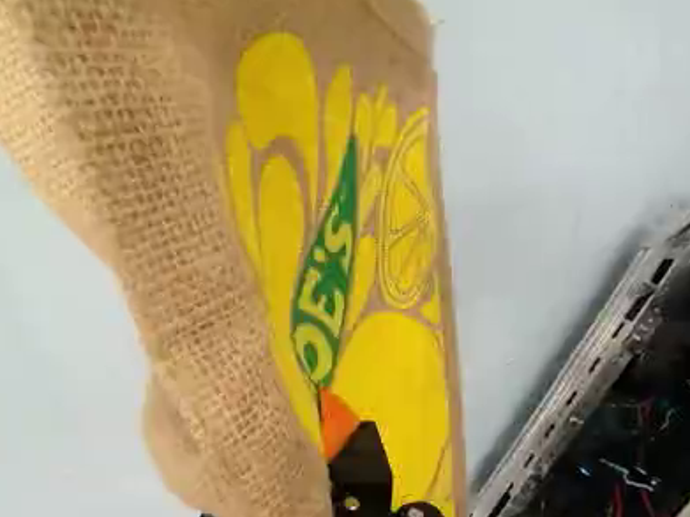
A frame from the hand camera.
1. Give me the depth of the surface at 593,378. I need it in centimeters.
52.8 centimeters
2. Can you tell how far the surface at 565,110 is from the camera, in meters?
0.585 meters
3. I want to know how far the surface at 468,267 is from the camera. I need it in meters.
0.604 meters
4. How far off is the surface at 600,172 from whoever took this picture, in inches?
23.2 inches
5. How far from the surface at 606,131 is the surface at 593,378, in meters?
0.311 meters
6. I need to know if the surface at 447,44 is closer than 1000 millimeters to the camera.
Yes
